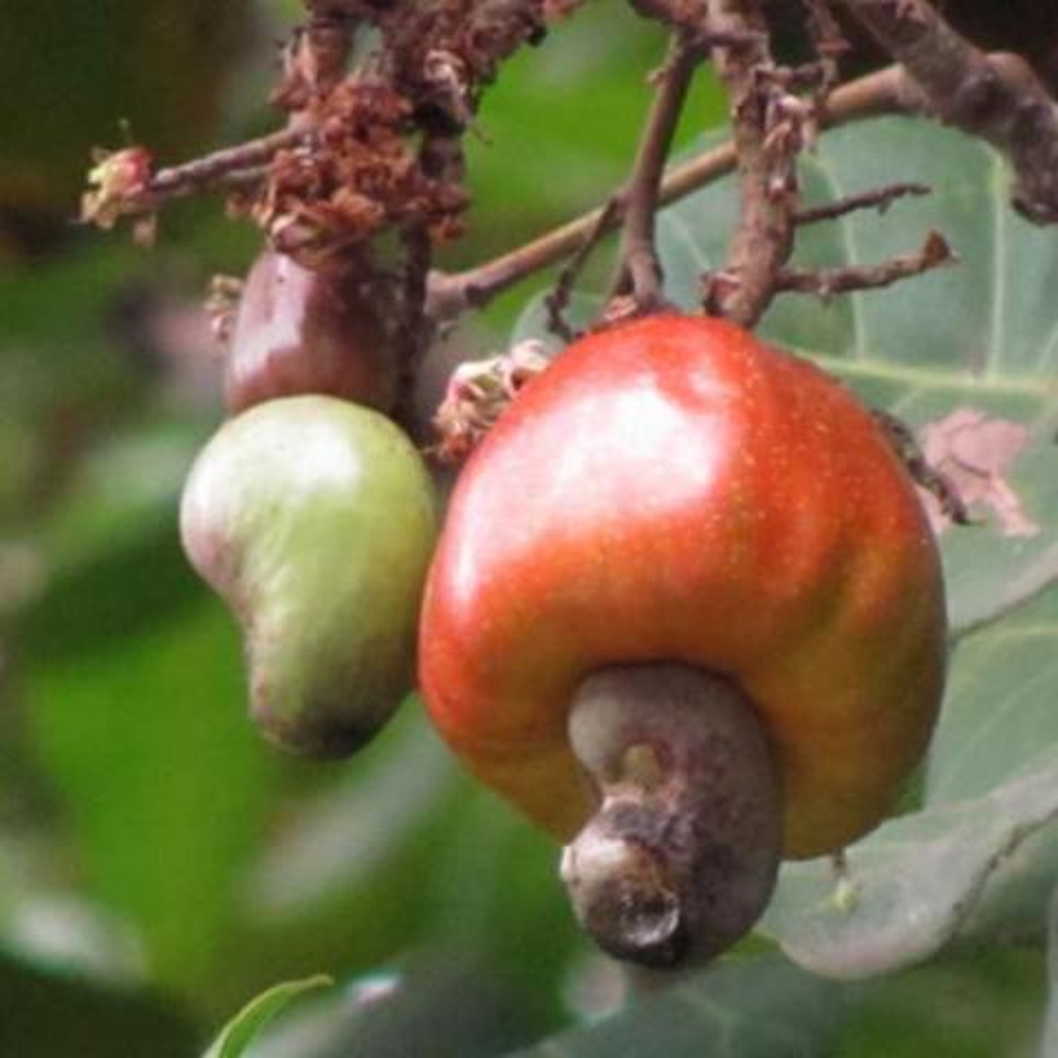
Looking at the red cashew apple seen at 684,624, how wide is it in meters? No need to be exact.
Answer: 0.05
